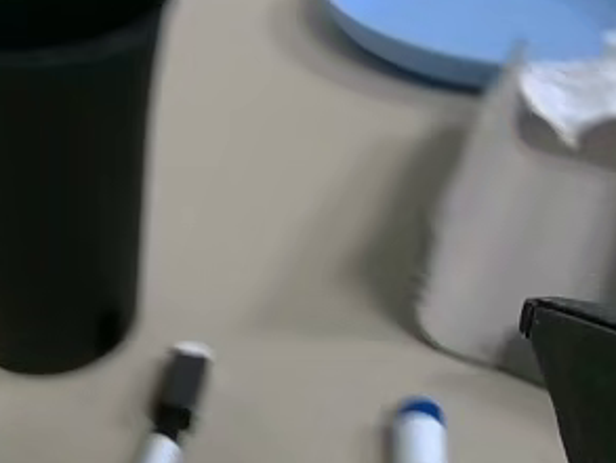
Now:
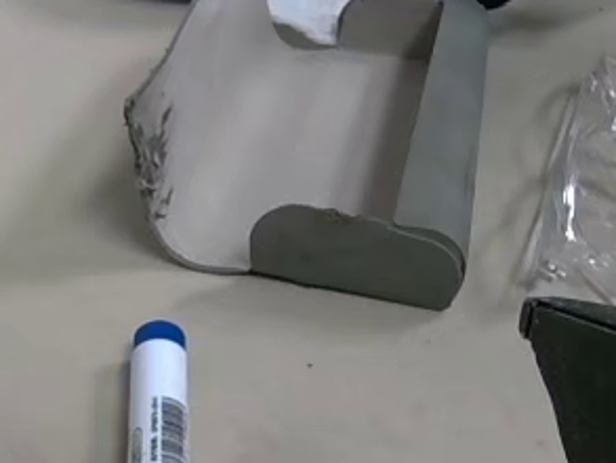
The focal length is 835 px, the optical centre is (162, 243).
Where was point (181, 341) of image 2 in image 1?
[441, 420]
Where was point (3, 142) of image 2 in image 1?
[270, 198]
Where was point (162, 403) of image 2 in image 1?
out of view
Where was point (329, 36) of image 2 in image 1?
[570, 149]
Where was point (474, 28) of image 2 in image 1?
out of view
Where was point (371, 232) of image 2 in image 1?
out of view
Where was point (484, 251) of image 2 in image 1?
out of view
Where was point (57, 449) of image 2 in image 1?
out of view
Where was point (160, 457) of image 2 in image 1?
out of view
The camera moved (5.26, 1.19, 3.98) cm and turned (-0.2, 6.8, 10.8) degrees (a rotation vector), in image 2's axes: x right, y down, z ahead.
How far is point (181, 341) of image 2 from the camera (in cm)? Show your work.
Same point in image 1: (441, 420)
Lens distortion: small
Corrected for the turn = (441, 420) rotated by (0.2, -6.8, -10.8) degrees = (362, 367)
Shift in x = 362 - 181 = 181 px
Pixels from centre = 362 - 162 = 200 px
Depth = (focal length * move right - pixels from centre * move ahead) / shift = (835 * 5.26 - 200 * 3.98) / 181 = (4392.1 - 796) / 181 = 3596.1 / 181 = 19.9 cm
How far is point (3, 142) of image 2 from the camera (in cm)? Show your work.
Same point in image 1: (270, 198)
Lens distortion: small
Corrected for the turn = (270, 198) rotated by (0.2, -6.8, -10.8) degrees = (160, 185)
Shift in x = 160 - 3 = 157 px
Pixels from centre = 160 - 162 = -2 px
Depth = (focal length * move right - pixels from centre * move ahead) / shift = (835 * 5.26 - (-2) * 3.98) / 157 = (4392.1 - (-7.96)) / 157 = 4400.06 / 157 = 28.0 cm
